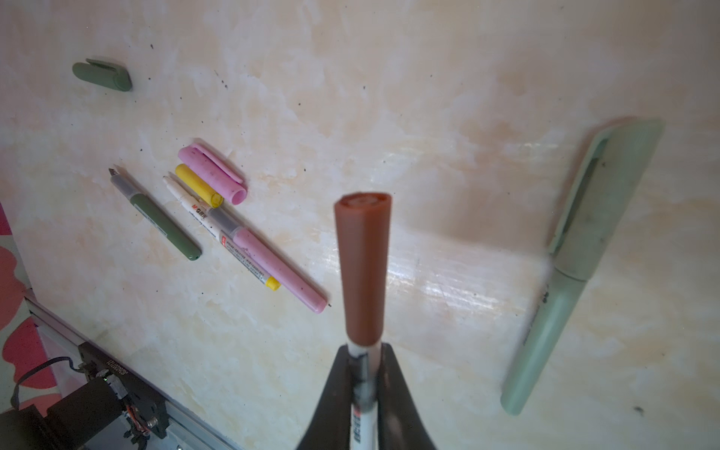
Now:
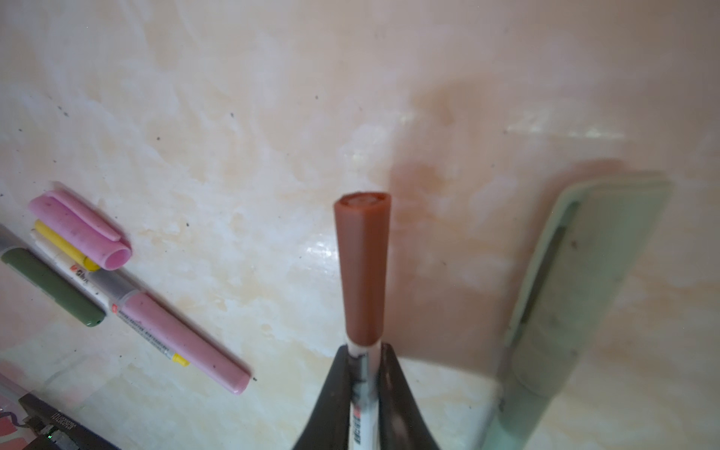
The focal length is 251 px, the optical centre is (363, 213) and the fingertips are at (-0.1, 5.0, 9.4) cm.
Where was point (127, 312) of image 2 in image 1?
[237, 241]
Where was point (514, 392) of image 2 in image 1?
[557, 282]
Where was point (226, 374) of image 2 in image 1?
[310, 295]
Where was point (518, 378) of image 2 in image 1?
[560, 270]
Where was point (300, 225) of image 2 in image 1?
[399, 168]
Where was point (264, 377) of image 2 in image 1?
[338, 303]
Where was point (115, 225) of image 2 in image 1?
[239, 172]
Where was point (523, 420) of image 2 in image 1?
[564, 304]
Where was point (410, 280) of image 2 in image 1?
[480, 207]
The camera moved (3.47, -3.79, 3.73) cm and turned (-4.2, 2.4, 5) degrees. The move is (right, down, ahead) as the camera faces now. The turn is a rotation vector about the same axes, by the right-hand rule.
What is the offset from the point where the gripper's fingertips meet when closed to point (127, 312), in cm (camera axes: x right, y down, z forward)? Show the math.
In image 1: (237, 241)
Lens distortion: small
Corrected for the turn = (237, 241) rotated by (4.2, -2.4, -5) degrees = (227, 234)
Parallax in x = 227 − 127 = 100 px
Pixels from centre = 227 − 363 = -136 px
Depth = (focal length × move right − pixels from centre × move ahead) / parallax = (251 × 3.47 − (-136) × 3.73) / 100 = (870.97 − (-507.28)) / 100 = 1378.25 / 100 = 13.8 cm
Right of the camera ≈ -13.0 cm
Down from the camera ≈ 5.1 cm
From the fingertips = (right, down, depth) − fingertips = (-13.0, 5.1, 13.8) − (-0.1, 5.0, 9.4) = (-12.9, 0.1, 4.4) cm
Between the fingers? no
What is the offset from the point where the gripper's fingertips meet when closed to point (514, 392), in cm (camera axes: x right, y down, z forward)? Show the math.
In image 1: (557, 282)
Lens distortion: small
Corrected for the turn = (557, 282) rotated by (4.2, -2.4, -5) degrees = (542, 245)
Parallax in y = 245 − 392 = -147 px
Pixels from centre = 245 − 213 = 32 px
Depth = (focal length × move down − pixels from centre × move ahead) / parallax = (251 × (-3.79) − 32 × 3.73) / (-147) = (-951.29 − 119.36) / (-147) = -1070.65 / (-147) = 7.3 cm
Right of the camera ≈ 4.4 cm
Down from the camera ≈ 4.9 cm
From the fingertips = (right, down, depth) − fingertips = (4.4, 4.9, 7.3) − (-0.1, 5.0, 9.4) = (4.5, -0.1, -2.1) cm
Between the fingers? maybe
